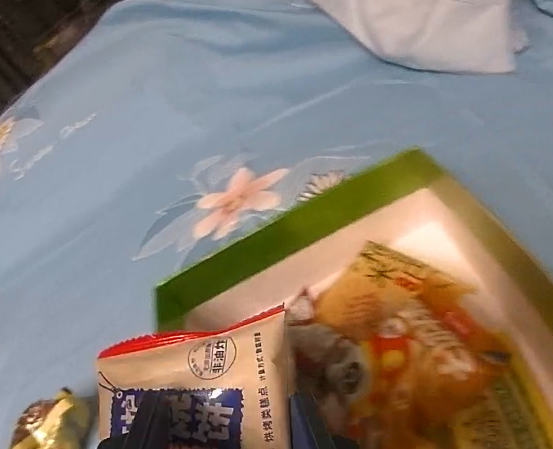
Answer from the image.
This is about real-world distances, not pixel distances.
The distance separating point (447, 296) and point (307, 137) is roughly 28.2 cm.
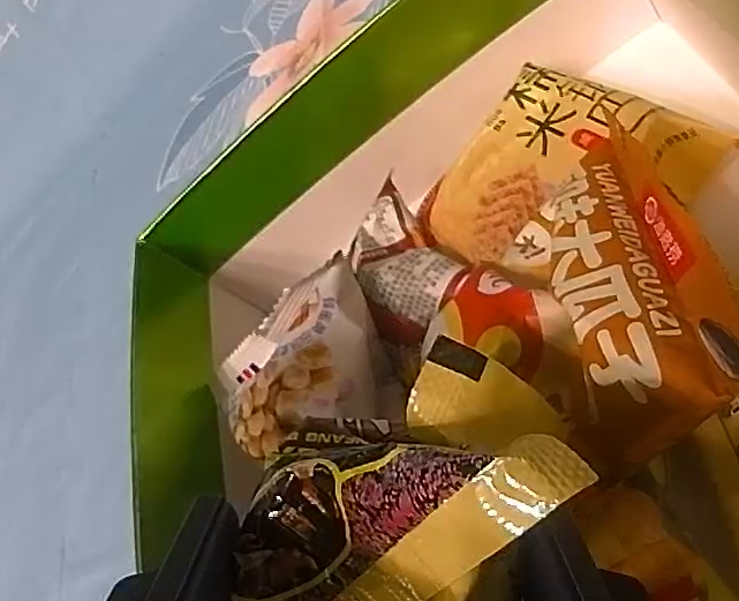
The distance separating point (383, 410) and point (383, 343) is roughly 2.2 cm.
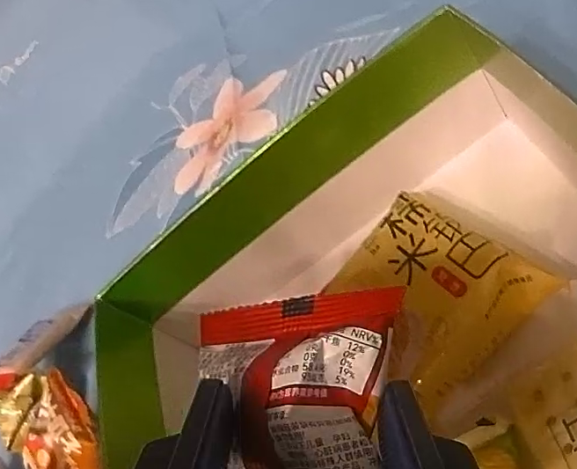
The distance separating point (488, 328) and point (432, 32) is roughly 11.1 cm.
